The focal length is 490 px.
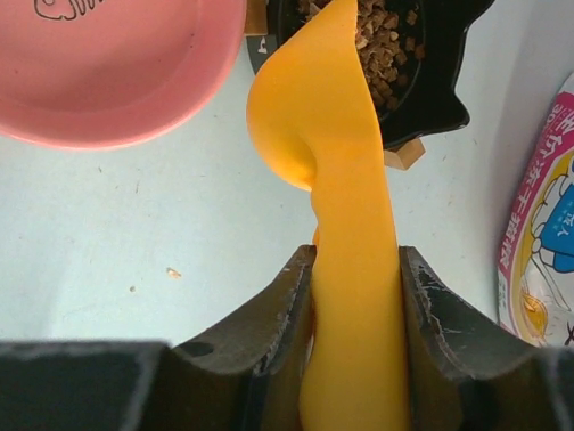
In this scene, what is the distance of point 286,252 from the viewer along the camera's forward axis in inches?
12.77

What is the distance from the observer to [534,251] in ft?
1.15

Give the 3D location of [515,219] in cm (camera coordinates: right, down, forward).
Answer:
(19.9, 0.4, 40.2)

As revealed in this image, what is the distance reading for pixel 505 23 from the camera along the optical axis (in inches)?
14.63

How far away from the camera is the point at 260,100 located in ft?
0.55

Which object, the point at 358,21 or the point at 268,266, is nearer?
the point at 358,21

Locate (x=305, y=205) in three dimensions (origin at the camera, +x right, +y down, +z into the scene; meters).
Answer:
(0.013, -0.006, 0.322)

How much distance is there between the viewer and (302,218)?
1.058ft

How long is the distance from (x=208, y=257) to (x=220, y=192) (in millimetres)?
39

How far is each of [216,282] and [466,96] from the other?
0.24 meters

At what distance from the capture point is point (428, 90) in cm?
29.3

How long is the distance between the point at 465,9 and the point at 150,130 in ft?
0.62

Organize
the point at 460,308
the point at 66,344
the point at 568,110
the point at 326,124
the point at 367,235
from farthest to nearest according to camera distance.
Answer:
1. the point at 568,110
2. the point at 326,124
3. the point at 367,235
4. the point at 460,308
5. the point at 66,344

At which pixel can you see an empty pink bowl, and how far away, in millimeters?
(52, 46), 213 millimeters

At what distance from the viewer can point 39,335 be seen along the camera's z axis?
0.870 feet

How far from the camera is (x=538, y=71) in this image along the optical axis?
40.8cm
